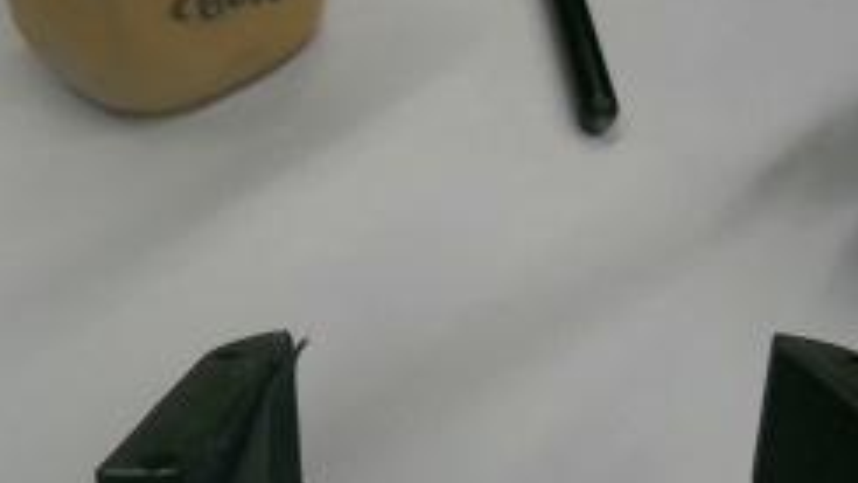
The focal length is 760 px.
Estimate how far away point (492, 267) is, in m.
0.192
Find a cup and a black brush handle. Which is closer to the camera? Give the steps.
Cup: pixel (166, 8), depth ≈ 18.0 cm
Black brush handle: pixel (576, 36), depth ≈ 22.6 cm
Compare the depths: 18.0 < 22.6
Closer: cup
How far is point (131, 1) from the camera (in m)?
0.176
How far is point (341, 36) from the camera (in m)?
0.233
